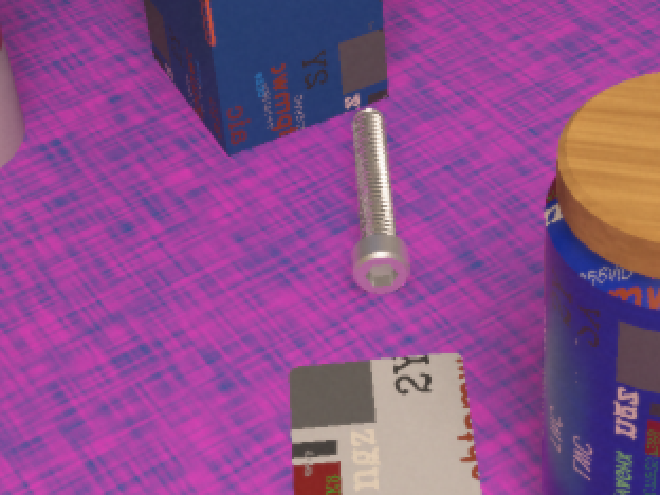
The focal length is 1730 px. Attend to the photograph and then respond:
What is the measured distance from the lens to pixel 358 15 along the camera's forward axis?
60.6cm

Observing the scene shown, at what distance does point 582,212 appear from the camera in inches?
15.54

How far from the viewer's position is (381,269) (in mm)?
559

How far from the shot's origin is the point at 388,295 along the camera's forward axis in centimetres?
56.0

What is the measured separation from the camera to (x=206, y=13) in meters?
0.576

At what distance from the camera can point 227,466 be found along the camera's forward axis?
20.17 inches
